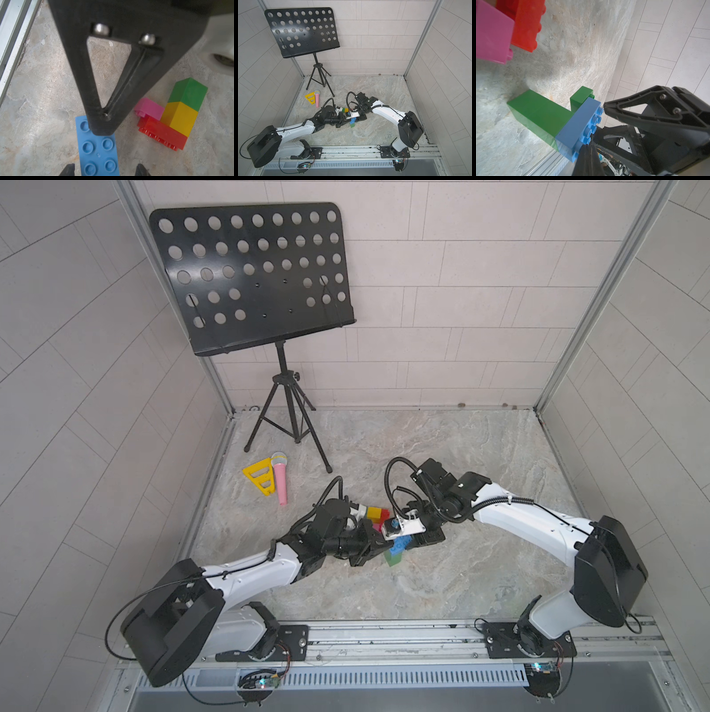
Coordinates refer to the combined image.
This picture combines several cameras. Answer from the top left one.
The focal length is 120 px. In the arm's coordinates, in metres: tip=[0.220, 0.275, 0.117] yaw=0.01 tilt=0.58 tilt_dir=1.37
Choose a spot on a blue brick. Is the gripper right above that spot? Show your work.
Blue brick: at (98, 157)
Going straight down, the gripper lands at: (104, 168)
Error right in the image: about -0.004 m
Error up in the image: about 0.007 m
Image right, in the arm's axes = (cos(yaw), sin(yaw)) = (cos(0.01), sin(0.01)) = (1.000, 0.010)
Image up, in the arm's axes = (-sin(yaw), cos(yaw)) = (-0.010, 1.000)
Move = error right * image right + error up * image up = -0.004 * (1.000, 0.010) + 0.007 * (-0.010, 1.000) = (-0.004, 0.007) m
Goal = tip + move = (0.220, 0.275) + (-0.004, 0.007) = (0.216, 0.282) m
Length of the move = sqrt((-0.004)^2 + 0.007^2) = 0.008 m
Lined up (within 0.02 m)? 0.008 < 0.02, so yes
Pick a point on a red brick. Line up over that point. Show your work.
Red brick: at (161, 134)
Going straight down, the gripper lands at: (104, 168)
Error right in the image: about 0.093 m
Error up in the image: about 0.011 m
Image right, in the arm's axes = (cos(yaw), sin(yaw)) = (cos(0.01), sin(0.01)) = (1.000, 0.010)
Image up, in the arm's axes = (-sin(yaw), cos(yaw)) = (-0.010, 1.000)
Move = error right * image right + error up * image up = 0.093 * (1.000, 0.010) + 0.011 * (-0.010, 1.000) = (0.093, 0.012) m
Goal = tip + move = (0.220, 0.275) + (0.093, 0.012) = (0.313, 0.287) m
Length of the move = sqrt(0.093^2 + 0.012^2) = 0.094 m
Lined up to begin with (within 0.02 m)? 0.094 >= 0.02, so no
